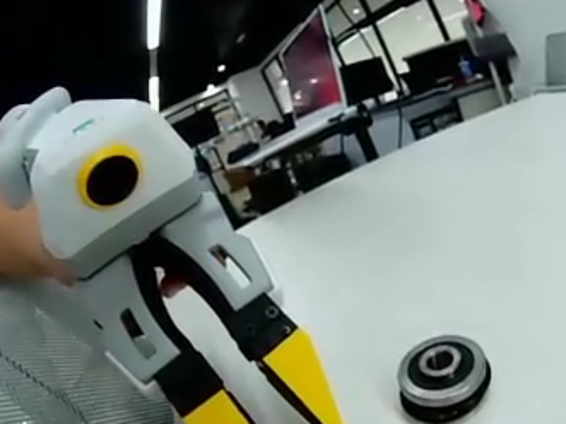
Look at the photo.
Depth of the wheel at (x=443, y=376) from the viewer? about 13.0 cm
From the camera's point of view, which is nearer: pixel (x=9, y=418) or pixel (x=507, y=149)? pixel (x=9, y=418)
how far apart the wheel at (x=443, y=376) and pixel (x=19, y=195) about 20.8 cm
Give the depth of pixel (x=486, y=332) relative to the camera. about 16.7 cm
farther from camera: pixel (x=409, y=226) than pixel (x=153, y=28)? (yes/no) no
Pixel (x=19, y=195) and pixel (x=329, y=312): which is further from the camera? pixel (x=329, y=312)
